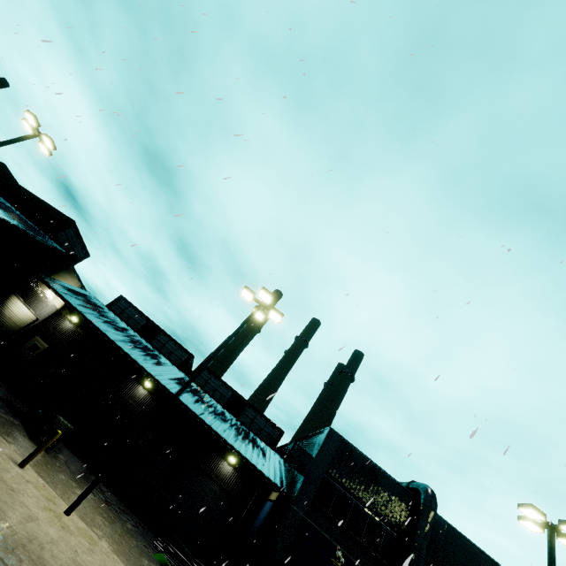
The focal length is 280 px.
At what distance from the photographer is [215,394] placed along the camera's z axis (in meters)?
28.4

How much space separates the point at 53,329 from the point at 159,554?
831 inches

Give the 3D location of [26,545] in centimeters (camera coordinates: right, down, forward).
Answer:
(-522, 533, 575)

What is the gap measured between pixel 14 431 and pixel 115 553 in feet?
21.6

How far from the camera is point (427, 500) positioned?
17.5 meters

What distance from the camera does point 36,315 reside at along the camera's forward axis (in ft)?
79.8

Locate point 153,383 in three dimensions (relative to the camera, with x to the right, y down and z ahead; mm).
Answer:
(-11302, 8756, 24688)

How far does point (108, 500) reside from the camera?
1384cm

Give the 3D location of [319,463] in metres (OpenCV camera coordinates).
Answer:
(2.31, 11.39, 17.83)

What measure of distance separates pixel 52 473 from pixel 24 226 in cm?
1711

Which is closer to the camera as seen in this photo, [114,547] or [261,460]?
[114,547]

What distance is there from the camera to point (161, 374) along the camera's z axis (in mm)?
21047

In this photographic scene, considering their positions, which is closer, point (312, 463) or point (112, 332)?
point (312, 463)

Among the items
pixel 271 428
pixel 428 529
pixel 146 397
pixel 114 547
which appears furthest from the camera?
pixel 271 428

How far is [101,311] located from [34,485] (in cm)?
1868

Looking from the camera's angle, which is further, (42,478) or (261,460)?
(261,460)

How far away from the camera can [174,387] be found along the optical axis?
807 inches

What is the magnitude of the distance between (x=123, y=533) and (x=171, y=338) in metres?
20.0

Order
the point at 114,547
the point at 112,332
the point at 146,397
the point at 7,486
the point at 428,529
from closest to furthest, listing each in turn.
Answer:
the point at 7,486 → the point at 114,547 → the point at 428,529 → the point at 112,332 → the point at 146,397

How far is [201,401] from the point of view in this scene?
72.4 feet

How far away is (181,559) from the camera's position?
44.7 feet

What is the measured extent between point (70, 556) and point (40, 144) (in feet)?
67.7

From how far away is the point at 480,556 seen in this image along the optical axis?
17.5 m
